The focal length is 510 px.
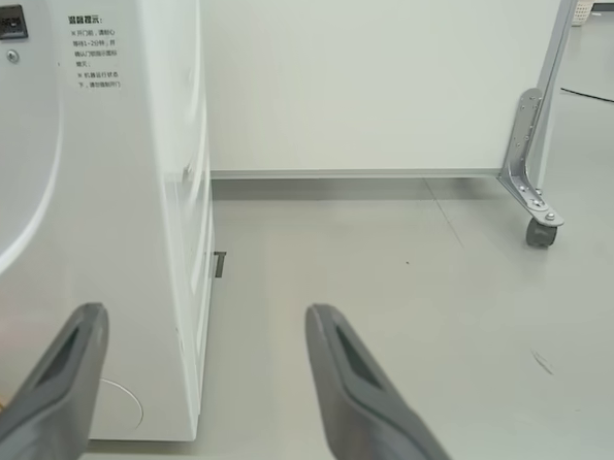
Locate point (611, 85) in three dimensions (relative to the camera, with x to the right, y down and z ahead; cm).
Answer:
(91.4, -43.9, 182.7)

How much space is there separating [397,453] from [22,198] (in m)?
0.388

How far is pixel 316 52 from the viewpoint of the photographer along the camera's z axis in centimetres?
93.4

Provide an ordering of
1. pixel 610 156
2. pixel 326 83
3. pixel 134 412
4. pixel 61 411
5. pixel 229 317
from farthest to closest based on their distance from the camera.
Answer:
pixel 610 156, pixel 326 83, pixel 229 317, pixel 134 412, pixel 61 411

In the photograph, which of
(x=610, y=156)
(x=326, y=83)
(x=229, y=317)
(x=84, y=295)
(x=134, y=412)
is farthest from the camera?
(x=610, y=156)

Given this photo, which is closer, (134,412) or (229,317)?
(134,412)

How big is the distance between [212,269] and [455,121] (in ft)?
1.742

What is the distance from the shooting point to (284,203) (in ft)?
3.626

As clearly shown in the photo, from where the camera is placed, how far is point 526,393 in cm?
70.4

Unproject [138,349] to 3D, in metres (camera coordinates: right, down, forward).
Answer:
(-0.156, 0.112, 0.452)

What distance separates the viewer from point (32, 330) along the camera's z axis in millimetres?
425

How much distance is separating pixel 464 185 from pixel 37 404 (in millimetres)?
1198

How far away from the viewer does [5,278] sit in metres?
0.390

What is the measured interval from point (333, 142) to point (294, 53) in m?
0.191

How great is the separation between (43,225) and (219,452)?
34.5 cm

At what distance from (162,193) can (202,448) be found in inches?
13.44

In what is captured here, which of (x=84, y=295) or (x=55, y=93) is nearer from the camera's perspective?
(x=55, y=93)

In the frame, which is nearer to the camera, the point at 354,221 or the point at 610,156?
the point at 354,221

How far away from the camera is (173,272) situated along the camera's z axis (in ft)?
1.359

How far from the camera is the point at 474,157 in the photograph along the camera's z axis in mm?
1080

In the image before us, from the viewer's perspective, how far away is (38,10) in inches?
11.98

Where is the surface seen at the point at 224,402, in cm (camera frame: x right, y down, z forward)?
(-10.3, 22.0, 63.0)

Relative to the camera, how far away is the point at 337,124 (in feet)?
3.340
